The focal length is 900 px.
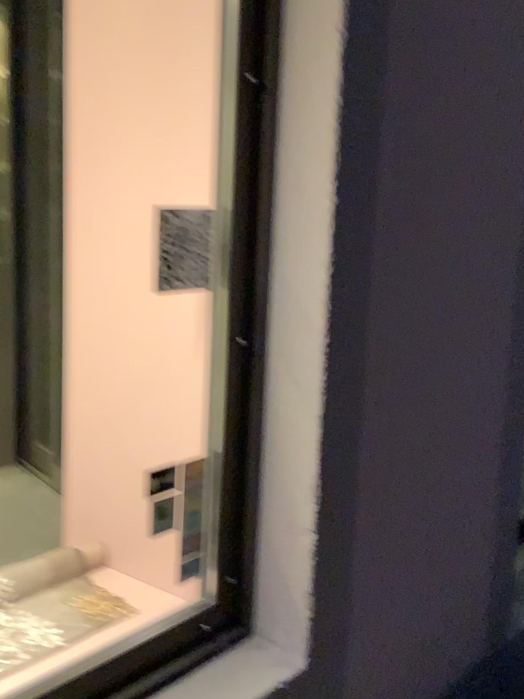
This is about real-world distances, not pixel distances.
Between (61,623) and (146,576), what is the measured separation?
0.92 feet

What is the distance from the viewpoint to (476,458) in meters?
2.20

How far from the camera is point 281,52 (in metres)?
1.61

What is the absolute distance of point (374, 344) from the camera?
5.80ft

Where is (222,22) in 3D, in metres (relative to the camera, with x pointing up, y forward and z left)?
(0.60, 1.65, 0.07)

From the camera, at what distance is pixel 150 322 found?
1.84m

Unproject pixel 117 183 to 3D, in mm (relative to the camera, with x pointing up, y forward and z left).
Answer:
(339, 1839, 296)

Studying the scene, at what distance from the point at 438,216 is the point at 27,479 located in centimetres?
267

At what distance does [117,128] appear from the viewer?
1.82m

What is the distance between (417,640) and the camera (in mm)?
2092

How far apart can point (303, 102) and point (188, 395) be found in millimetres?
626

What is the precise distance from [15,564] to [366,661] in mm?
788

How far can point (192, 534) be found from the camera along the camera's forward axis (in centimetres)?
188

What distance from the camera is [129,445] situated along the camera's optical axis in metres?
1.90

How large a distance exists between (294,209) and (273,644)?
2.81ft

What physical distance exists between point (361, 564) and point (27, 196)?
10.2ft

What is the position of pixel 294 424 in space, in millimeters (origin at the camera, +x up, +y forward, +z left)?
(-143, 1722, -62)

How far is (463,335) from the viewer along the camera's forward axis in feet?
6.76
